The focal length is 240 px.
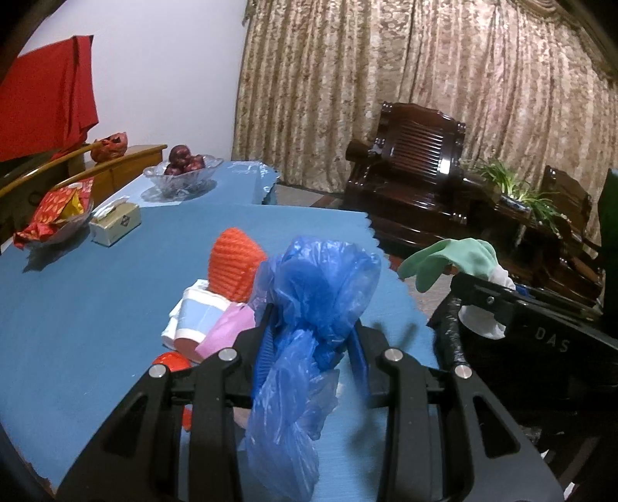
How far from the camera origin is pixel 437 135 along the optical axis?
150.5 centimetres

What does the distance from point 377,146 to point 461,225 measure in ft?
2.991

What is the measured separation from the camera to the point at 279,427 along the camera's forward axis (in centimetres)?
6.8

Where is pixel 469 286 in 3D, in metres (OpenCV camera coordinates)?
(0.106, 0.022, 0.133)

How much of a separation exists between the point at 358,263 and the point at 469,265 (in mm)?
105

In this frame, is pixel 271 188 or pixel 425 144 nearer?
pixel 271 188

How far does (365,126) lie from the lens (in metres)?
1.851

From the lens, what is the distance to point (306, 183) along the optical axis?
7.695ft

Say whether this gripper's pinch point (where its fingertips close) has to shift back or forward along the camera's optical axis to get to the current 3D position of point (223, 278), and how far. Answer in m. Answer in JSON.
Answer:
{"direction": "forward", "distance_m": 0.147}

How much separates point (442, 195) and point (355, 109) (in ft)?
3.588

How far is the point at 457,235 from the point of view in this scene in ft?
3.964

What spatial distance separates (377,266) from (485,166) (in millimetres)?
1971

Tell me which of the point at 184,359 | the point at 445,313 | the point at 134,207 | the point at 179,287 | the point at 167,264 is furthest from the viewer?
the point at 134,207

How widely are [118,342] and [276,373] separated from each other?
0.954 ft

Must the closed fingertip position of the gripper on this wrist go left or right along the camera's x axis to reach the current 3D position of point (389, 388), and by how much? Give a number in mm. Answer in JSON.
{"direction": "right", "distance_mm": 25}

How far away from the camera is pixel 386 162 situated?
169.4 centimetres

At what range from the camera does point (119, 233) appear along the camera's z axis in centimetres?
40.8

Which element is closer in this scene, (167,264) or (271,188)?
(167,264)

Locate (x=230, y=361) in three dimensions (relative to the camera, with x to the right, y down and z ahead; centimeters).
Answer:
(-2.7, 3.6, 7.1)

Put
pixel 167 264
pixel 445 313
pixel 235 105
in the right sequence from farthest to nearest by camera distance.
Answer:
pixel 235 105
pixel 167 264
pixel 445 313

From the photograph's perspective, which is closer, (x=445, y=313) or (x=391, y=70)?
(x=445, y=313)

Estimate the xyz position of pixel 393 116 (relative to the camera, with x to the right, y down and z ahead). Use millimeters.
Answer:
(654, -1088, 1570)

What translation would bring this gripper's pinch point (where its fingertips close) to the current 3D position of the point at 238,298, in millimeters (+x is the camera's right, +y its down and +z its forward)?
(-88, 19, 145)

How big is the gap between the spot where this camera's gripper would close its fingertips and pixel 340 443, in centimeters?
15.7

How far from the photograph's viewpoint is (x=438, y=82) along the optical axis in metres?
1.372

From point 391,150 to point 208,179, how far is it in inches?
58.88

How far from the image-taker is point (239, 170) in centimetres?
90.7
